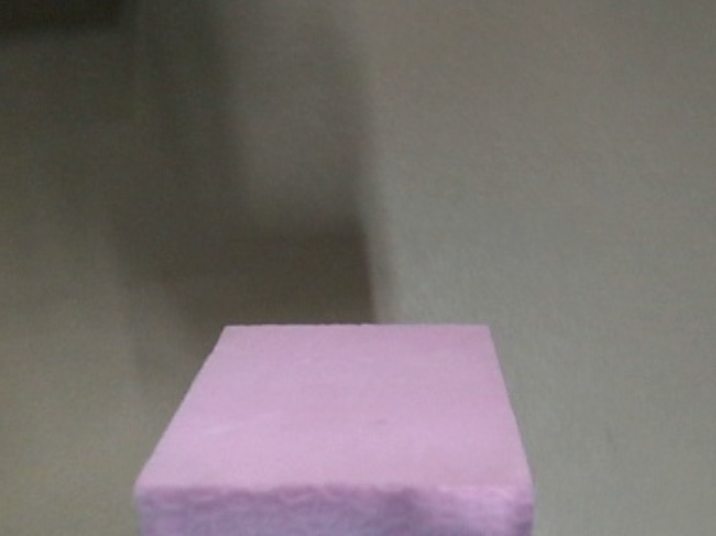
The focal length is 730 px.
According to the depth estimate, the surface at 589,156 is 24.7 cm from the camera.
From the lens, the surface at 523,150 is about 24.5 cm away.
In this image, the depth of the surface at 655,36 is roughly 24.5 cm.
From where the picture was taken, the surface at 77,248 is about 23.7 cm away.
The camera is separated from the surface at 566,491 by 26.0 cm.
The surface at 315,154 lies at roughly 24.0 cm from the camera.
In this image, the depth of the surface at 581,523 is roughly 26.2 cm.
